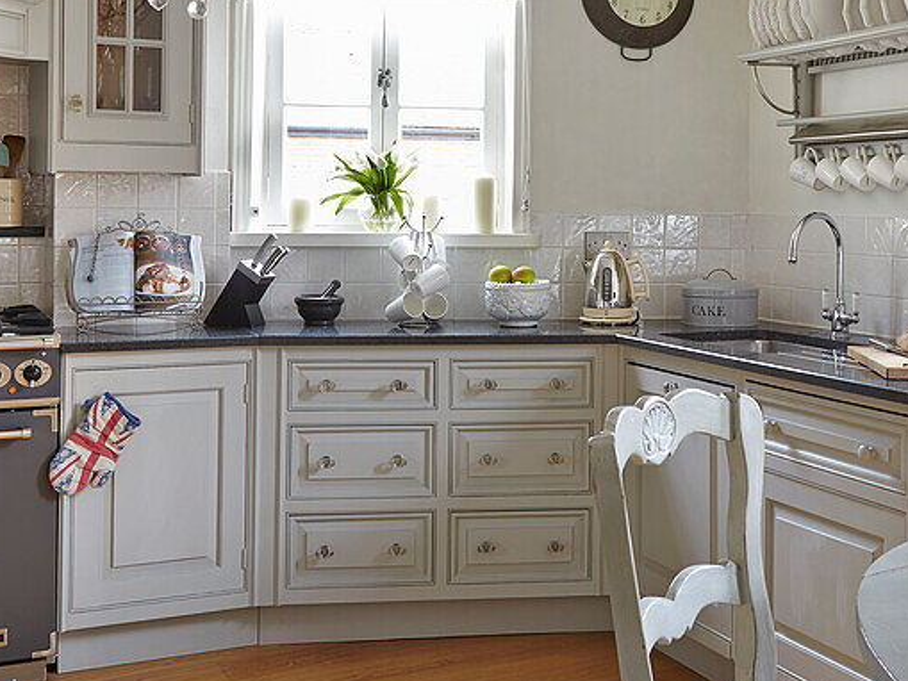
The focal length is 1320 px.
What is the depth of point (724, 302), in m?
4.293
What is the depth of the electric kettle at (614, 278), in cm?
424.2
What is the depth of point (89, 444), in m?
3.588
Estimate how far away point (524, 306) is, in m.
4.141
